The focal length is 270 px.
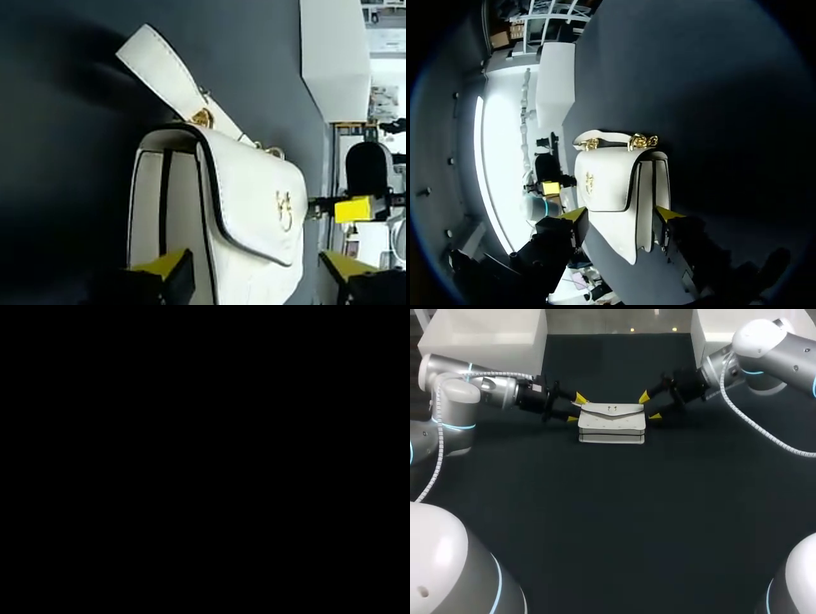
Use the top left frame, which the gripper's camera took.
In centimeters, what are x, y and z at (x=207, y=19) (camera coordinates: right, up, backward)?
(0.0, 12.0, -21.9)

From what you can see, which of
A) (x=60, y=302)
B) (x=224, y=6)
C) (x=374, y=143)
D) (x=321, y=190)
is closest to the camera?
(x=60, y=302)

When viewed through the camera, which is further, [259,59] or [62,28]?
[259,59]

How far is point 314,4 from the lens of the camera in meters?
0.522

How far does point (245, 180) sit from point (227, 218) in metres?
0.034

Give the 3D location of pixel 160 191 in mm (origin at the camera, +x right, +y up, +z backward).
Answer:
(-24, -21, -142)

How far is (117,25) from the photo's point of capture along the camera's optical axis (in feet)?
0.456

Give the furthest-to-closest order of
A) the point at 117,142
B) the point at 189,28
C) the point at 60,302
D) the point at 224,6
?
the point at 224,6
the point at 189,28
the point at 117,142
the point at 60,302

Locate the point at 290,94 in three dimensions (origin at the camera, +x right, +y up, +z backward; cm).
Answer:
(15.3, 10.5, -44.8)

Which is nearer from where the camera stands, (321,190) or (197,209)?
(197,209)

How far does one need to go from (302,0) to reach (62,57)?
0.618 meters

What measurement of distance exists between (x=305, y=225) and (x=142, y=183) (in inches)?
20.25

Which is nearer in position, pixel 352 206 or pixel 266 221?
pixel 266 221

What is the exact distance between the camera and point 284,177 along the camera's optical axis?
214 millimetres

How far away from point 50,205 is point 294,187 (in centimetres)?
20.7

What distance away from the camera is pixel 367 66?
443mm

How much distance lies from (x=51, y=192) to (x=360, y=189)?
1.202 ft

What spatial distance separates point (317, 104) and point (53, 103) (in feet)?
2.187

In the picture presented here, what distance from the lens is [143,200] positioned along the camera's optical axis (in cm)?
14.5

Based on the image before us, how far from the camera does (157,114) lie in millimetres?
173

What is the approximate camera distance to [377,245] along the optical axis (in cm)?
399.1

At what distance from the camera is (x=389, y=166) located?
11.82 inches

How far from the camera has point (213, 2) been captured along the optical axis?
0.742 ft
